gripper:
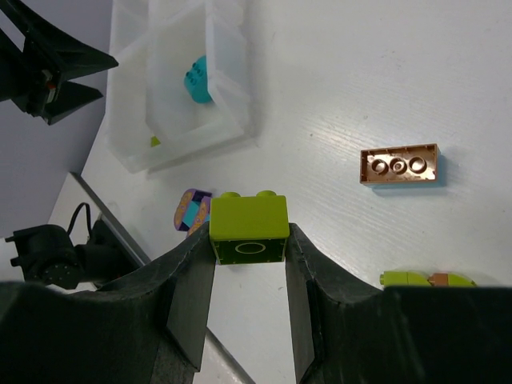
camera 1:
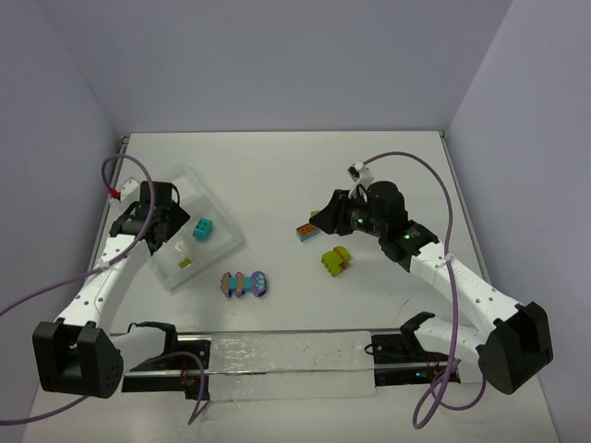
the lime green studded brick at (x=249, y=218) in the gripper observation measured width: 3.2cm
